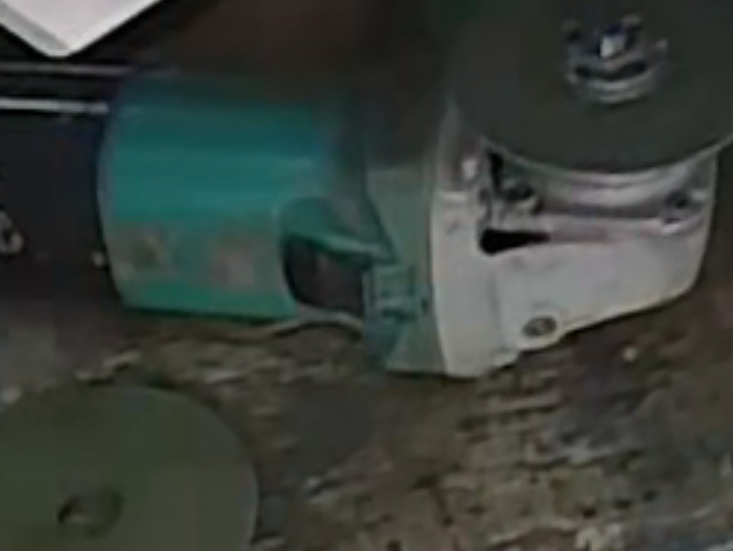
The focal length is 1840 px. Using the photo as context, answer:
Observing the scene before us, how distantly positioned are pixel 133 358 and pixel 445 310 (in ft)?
0.31

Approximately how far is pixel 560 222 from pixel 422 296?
0.04 m

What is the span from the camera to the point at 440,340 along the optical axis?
45.7 centimetres

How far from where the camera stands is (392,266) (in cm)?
44.3

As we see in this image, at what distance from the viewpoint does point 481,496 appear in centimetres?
45.5

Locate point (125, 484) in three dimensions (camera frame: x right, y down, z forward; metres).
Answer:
(-0.061, 0.053, 0.475)

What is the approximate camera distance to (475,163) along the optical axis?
429 mm

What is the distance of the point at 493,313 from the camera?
447mm

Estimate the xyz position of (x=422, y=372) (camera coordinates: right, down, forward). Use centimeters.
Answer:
(1.4, 2.5, 47.5)

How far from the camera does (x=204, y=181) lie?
0.46m

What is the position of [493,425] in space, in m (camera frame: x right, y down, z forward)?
(0.032, 0.039, 0.471)

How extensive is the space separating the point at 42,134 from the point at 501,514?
156mm

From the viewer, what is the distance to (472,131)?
0.43 metres

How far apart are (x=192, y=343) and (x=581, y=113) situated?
0.433ft

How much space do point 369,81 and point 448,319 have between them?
8.9 cm

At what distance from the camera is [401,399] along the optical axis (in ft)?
1.56

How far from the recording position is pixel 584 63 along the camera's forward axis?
0.42 metres

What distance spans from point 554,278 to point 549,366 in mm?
50
